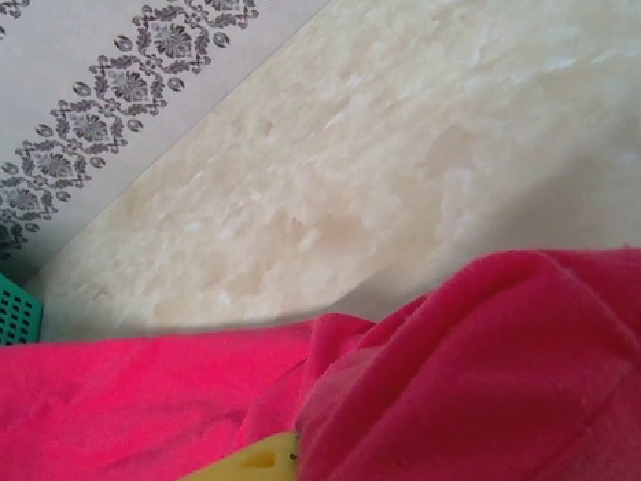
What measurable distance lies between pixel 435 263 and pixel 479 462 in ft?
0.75

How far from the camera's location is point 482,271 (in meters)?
0.07

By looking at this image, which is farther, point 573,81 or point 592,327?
point 573,81

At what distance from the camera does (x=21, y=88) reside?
0.46 metres

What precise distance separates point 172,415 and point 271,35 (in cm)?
32.3

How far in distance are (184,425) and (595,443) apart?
1.000ft

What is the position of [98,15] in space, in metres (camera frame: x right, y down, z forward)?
(-0.178, -0.180, 0.432)

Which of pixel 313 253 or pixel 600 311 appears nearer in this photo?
pixel 600 311

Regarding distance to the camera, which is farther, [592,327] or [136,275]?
[136,275]

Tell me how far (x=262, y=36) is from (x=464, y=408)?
1.501ft

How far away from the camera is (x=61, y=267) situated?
59.0cm

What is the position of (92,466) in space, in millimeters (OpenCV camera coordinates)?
(-158, 157, 364)

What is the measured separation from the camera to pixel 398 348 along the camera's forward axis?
2.70 inches

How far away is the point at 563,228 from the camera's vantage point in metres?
0.25

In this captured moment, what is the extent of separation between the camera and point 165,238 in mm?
471

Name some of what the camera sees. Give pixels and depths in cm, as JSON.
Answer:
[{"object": "red t-shirt", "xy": [487, 406], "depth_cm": 6.5}]

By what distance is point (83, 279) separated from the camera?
54.3 cm

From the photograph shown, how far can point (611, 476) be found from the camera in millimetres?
67
